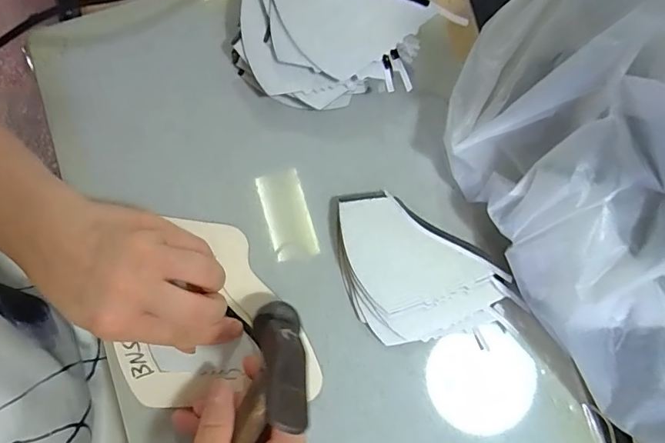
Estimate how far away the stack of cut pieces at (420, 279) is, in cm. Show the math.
Edge pixels: (343, 278), (512, 278)
Physical span ≈ 10.8 cm
Span in pixels = 512 - 343 = 169 px
Focal length ≈ 440 px
Distance = focal length * physical span / span in pixels = 440 * 10.8 / 169 = 28.1 cm
